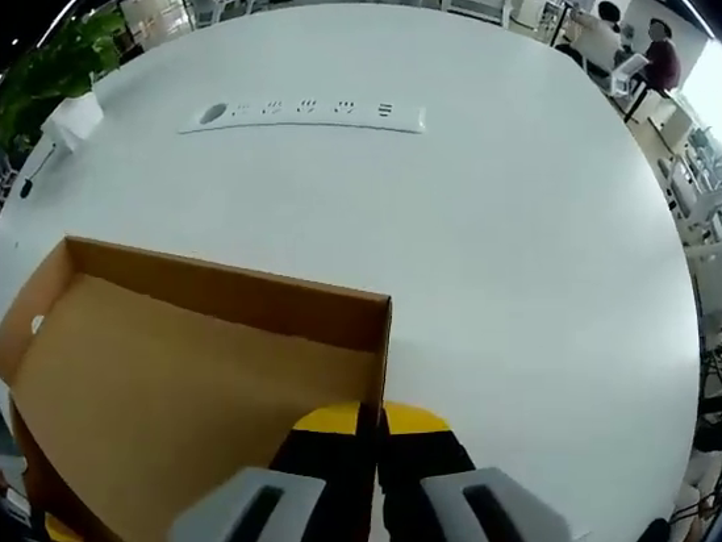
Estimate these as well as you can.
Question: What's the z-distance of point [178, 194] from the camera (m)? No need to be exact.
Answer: 0.22 m

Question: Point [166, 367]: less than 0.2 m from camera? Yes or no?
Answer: yes

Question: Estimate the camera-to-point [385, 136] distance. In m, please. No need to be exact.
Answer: 0.24 m

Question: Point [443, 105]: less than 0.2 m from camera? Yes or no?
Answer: no

